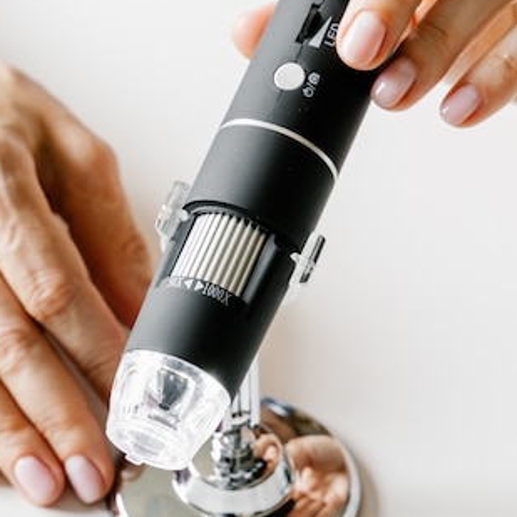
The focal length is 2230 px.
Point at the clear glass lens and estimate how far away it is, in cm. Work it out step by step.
Location: (163, 409)
Endpoints: (109, 412), (228, 405)
Size in the image = √((228 − 109)² + (412 − 405)²) = 119 px
Actual size ≈ 2.9 cm
Distance = focal length × actual size / size in the image = 2230 × 2.9 / 119 = 54.3 cm
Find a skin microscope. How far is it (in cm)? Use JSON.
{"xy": [218, 318], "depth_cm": 52.7}
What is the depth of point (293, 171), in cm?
53.9
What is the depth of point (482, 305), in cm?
66.4
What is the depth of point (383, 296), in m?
0.67
